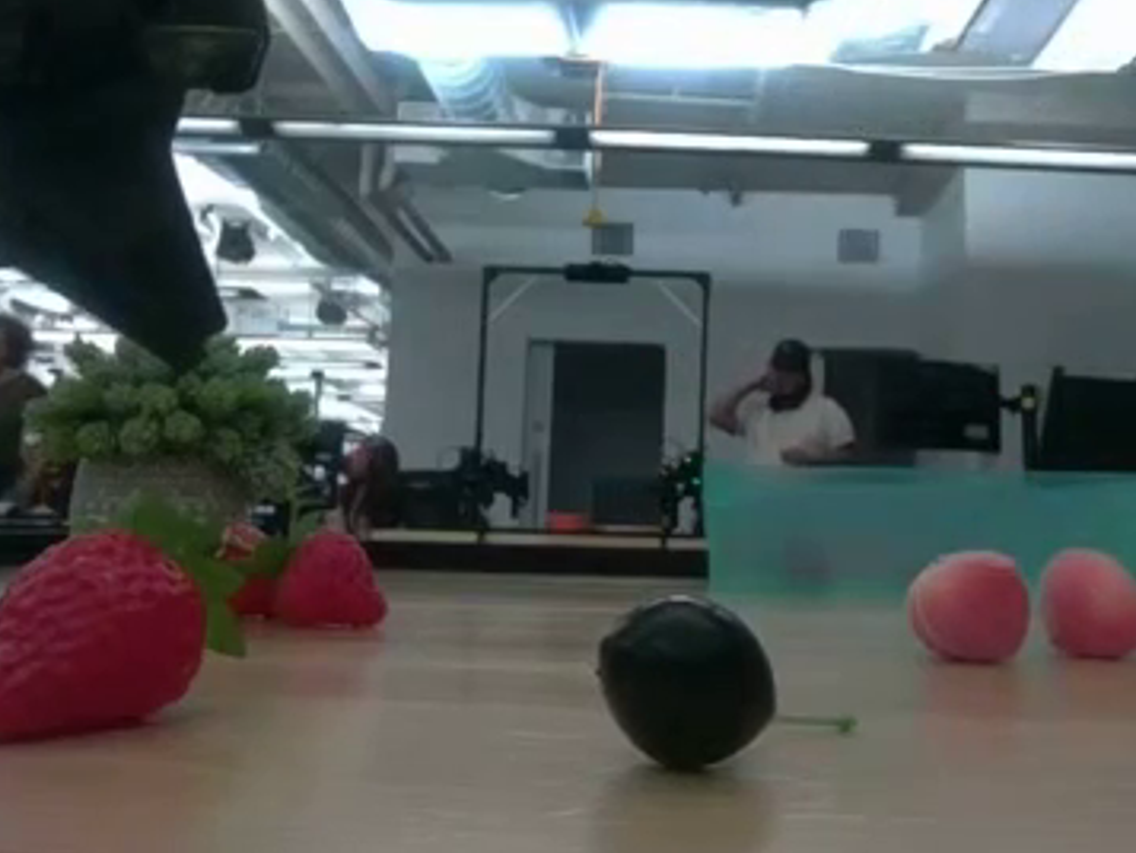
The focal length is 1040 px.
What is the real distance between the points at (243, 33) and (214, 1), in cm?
1.3
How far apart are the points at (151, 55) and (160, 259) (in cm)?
8.9
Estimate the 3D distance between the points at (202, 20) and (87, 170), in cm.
7.1
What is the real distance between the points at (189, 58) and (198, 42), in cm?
1.2
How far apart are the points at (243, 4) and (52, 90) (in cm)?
8.5
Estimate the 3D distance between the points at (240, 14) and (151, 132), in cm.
6.4
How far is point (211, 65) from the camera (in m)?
0.377
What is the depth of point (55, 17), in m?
0.260
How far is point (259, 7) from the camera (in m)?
0.362
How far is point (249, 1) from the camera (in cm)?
35.9
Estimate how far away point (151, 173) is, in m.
0.320
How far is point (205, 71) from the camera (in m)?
0.380
